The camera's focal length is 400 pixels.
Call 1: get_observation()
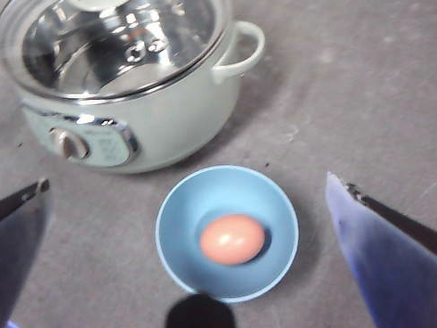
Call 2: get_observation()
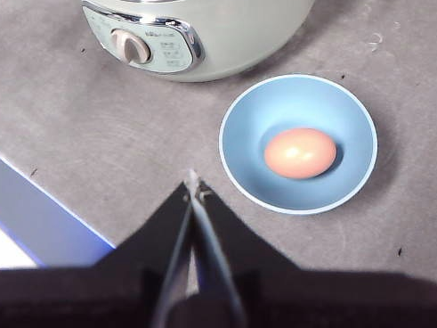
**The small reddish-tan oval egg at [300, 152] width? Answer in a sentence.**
From the image, the width of the small reddish-tan oval egg at [300, 152] is estimated at 59mm.

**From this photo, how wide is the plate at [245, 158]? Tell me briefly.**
Measured across, the plate at [245, 158] comes to 120mm.

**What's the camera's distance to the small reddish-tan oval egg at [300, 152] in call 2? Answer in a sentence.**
The depth of the small reddish-tan oval egg at [300, 152] in call 2 is 332mm.

